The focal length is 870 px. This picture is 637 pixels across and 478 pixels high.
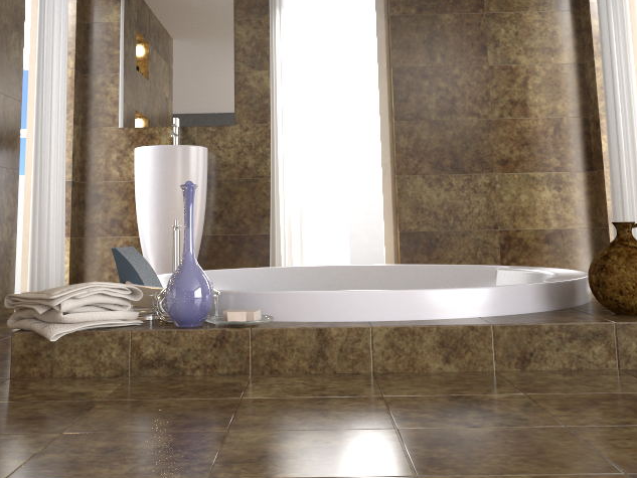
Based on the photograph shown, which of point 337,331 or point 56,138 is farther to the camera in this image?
point 56,138

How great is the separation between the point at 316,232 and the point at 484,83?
1.48 meters

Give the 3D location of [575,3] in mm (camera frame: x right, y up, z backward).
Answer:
(1721, 1560, -5692)

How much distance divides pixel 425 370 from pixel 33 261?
277cm

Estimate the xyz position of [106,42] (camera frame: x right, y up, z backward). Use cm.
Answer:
(-143, 130, -568)

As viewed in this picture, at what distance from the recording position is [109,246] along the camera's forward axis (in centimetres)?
569

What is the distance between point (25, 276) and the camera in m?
5.45

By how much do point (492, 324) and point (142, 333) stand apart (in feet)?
3.18

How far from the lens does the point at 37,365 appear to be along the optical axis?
2.50 meters

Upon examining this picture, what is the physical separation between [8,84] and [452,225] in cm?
289

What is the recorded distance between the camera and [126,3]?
5.66m

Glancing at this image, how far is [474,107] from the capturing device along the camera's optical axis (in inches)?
224

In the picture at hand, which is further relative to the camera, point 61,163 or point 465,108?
point 465,108

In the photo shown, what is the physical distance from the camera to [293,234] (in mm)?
5658

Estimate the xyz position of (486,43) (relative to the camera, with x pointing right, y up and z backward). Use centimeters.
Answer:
(112, 129, -569)

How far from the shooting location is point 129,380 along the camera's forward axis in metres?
2.43

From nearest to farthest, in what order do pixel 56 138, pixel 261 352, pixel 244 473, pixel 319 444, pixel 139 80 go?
1. pixel 244 473
2. pixel 319 444
3. pixel 261 352
4. pixel 56 138
5. pixel 139 80

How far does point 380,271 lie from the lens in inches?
170

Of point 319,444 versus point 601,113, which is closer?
point 319,444

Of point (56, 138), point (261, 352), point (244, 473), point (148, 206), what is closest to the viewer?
point (244, 473)

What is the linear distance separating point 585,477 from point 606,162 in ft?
14.2

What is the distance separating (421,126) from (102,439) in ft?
13.9

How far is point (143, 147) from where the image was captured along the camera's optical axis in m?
5.29
